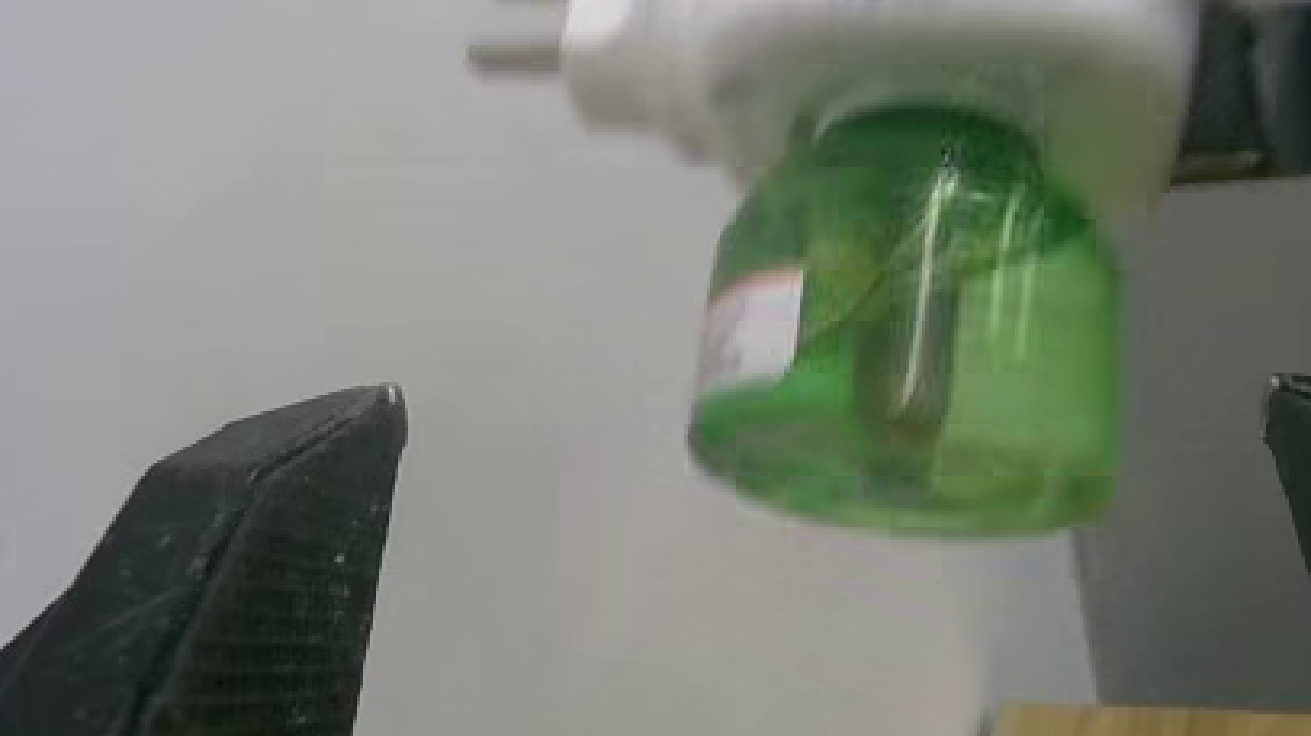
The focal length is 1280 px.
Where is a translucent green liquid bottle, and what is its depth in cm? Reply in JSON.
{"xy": [910, 351], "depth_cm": 10.5}
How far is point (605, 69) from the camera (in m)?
0.122
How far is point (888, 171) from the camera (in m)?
0.109
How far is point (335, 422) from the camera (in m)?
0.091
